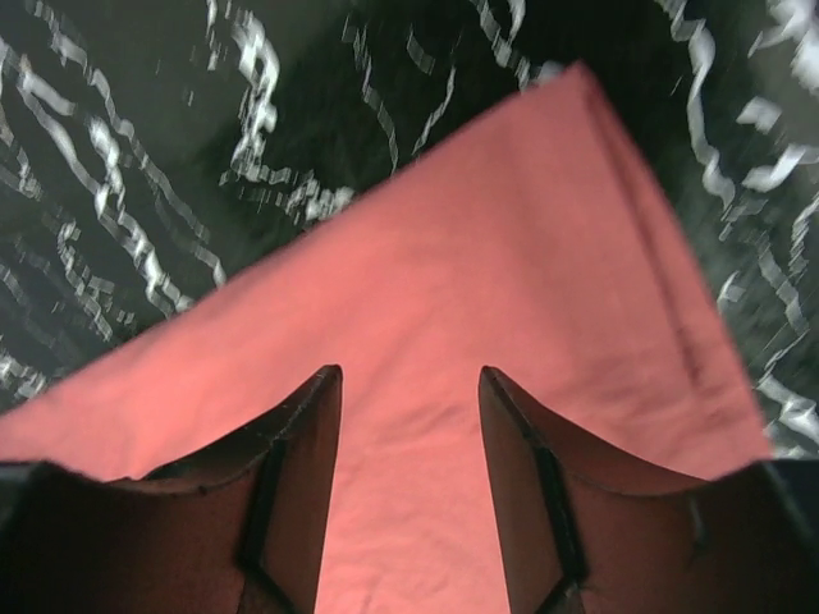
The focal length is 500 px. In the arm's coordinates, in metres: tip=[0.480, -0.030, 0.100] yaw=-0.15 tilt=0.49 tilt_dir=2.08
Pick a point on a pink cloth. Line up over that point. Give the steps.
Pink cloth: pixel (525, 252)
Where the gripper would land: (472, 265)
Error right in the image ≈ 0.022 m
Error up in the image ≈ 0.008 m
Image right, in the arm's axes = (cos(yaw), sin(yaw)) = (cos(-0.15), sin(-0.15)) = (0.989, -0.149)
Image up, in the arm's axes = (-sin(yaw), cos(yaw)) = (0.149, 0.989)
Move = error right × image right + error up × image up = 0.022 × (0.989, -0.149) + 0.008 × (0.149, 0.989) = (0.023, 0.005) m
Target = tip + move = (0.480, -0.030) + (0.023, 0.005) = (0.503, -0.025) m
Distance to move = √(0.023² + 0.005²) = 0.024 m
Already lined up (within 0.02 m)? 0.024 ≥ 0.02, so no
